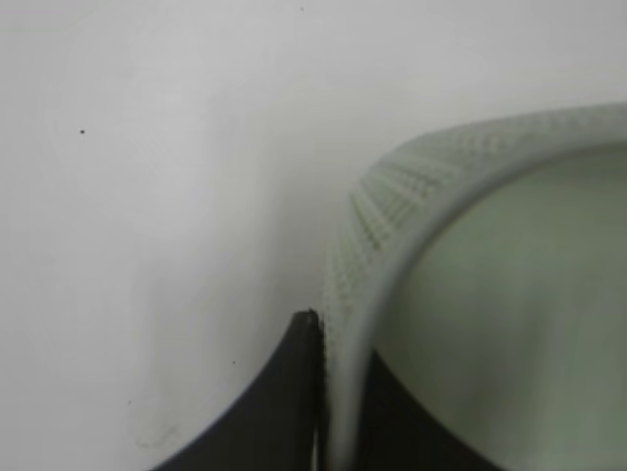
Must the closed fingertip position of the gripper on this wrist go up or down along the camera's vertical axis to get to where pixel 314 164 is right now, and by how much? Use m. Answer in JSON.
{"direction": "up", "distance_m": 0.056}

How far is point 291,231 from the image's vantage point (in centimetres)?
21.4

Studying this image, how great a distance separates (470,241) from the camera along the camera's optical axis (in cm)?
16.5

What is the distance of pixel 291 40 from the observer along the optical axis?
0.666 ft

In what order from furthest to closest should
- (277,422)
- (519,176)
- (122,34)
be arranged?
(122,34) > (519,176) > (277,422)

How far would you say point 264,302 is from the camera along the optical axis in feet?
0.714

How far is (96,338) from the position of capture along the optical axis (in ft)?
0.692

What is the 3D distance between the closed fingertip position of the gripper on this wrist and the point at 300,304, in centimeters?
10.0

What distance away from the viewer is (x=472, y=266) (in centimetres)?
16.5

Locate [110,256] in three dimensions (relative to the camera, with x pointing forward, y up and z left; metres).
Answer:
(0.206, -0.016, 0.087)

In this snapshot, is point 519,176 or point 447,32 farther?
point 447,32

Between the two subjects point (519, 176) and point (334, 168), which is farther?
point (334, 168)

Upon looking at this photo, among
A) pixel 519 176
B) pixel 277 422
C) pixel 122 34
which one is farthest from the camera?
pixel 122 34

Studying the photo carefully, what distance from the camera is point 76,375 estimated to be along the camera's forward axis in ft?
0.696

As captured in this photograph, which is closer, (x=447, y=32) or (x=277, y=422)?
(x=277, y=422)

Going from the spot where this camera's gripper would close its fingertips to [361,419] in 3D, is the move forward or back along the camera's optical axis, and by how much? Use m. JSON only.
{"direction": "back", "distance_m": 0.046}

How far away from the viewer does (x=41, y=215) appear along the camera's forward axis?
20.0cm

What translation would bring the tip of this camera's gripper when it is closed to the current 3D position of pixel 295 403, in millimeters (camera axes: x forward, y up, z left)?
(-42, 2, 5)

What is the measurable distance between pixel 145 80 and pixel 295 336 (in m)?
0.141

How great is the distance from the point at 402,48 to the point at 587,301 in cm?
12.4

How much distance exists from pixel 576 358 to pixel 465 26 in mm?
141

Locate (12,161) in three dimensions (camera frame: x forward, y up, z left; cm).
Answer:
(19.6, 2.3, 12.1)

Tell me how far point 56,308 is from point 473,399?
0.171 m

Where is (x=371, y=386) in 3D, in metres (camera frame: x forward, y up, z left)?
(0.084, -0.029, -0.010)

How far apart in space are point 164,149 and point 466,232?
12.6 cm

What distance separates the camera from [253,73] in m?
0.203

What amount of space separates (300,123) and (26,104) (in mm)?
109
